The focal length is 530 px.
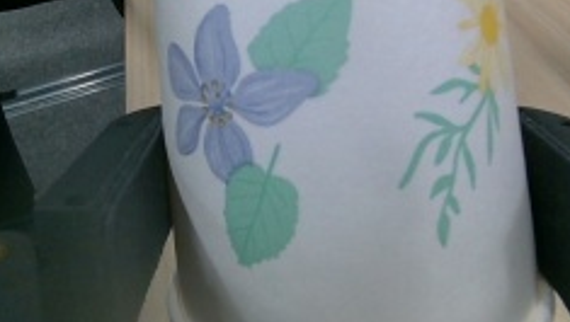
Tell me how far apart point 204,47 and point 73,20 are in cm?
165.3

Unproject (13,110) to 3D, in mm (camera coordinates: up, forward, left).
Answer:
(130, 1324, 681)

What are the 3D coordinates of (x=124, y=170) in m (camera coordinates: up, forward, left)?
(-0.001, 0.070, 0.021)

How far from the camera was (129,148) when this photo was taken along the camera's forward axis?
76 millimetres

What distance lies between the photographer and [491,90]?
0.203 feet

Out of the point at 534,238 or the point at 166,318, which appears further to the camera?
the point at 166,318

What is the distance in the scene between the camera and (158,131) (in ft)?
0.262

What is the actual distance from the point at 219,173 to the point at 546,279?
50mm

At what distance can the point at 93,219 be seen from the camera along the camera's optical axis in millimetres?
62

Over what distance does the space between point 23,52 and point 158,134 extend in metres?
1.607

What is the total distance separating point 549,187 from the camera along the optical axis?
74 millimetres

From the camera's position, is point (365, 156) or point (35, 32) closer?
point (365, 156)

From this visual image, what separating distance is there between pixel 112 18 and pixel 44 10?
0.846 feet

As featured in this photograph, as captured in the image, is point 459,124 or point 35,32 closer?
point 459,124

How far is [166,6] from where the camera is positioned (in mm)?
64

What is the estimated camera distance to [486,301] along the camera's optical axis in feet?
0.212

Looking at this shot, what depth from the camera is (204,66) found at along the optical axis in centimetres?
6.1

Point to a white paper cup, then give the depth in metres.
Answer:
(352, 98), 0.056 metres
